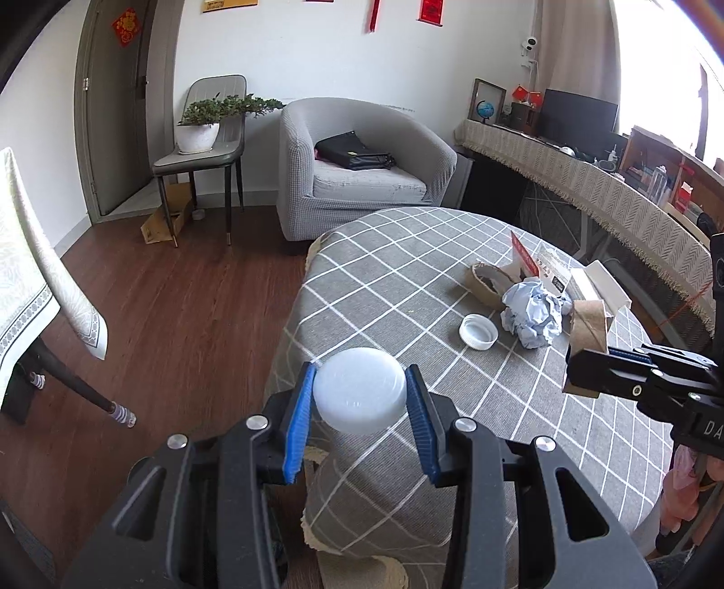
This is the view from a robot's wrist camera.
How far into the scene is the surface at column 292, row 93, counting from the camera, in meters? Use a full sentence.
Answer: The surface at column 292, row 93 sits 1.156 m from the camera.
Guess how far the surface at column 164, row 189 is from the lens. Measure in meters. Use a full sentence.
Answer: Seen from the camera, the surface at column 164, row 189 lies at a depth of 0.976 m.
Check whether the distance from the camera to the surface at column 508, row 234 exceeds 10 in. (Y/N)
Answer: Y.
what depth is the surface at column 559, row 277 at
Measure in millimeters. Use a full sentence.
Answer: Seen from the camera, the surface at column 559, row 277 lies at a depth of 229 mm.
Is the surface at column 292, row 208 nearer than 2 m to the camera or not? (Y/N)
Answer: Y.
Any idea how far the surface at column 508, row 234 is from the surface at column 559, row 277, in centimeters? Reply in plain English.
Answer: Straight-line distance, the surface at column 508, row 234 to the surface at column 559, row 277: 19.1 cm.
